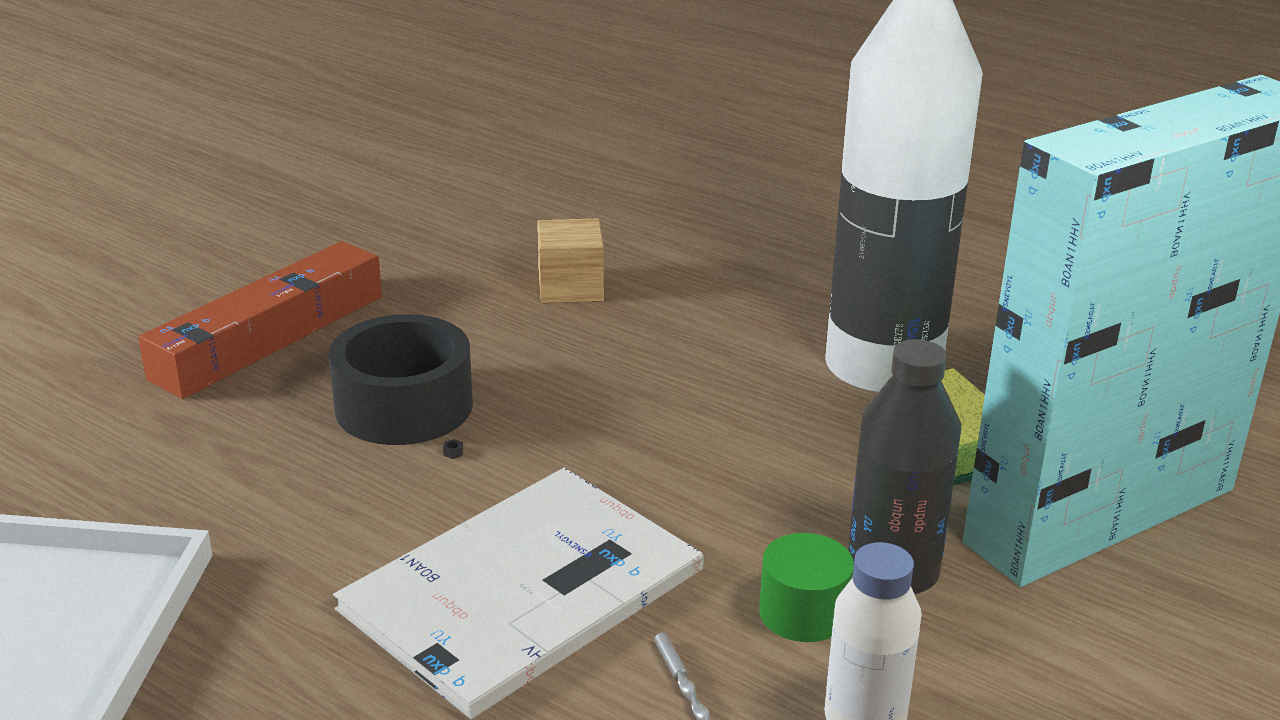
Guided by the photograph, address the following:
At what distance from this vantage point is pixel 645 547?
94.1cm

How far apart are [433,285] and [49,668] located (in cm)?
48.4

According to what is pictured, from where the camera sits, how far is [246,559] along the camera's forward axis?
0.94 metres

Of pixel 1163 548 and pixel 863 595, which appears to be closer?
pixel 863 595

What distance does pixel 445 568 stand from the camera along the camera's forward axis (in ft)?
3.02

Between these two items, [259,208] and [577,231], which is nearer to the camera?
[577,231]

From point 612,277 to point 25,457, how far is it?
1.555 ft

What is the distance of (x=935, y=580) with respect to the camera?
93.1 cm

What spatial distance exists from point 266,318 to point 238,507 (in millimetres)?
194

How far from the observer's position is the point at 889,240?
1054mm

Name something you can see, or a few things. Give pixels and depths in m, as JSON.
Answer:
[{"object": "cylinder", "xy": [803, 585], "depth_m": 0.870}]

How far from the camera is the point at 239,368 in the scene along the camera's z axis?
113.2 centimetres

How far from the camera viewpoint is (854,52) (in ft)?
5.66

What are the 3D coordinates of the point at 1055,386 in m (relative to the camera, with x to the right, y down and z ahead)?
(0.232, 0.015, 0.855)

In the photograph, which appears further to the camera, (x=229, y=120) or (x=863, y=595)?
(x=229, y=120)

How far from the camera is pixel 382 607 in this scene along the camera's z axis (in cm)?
89.1

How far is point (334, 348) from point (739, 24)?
2.927ft

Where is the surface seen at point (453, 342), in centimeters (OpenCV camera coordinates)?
(-13.2, -1.2, 107.8)
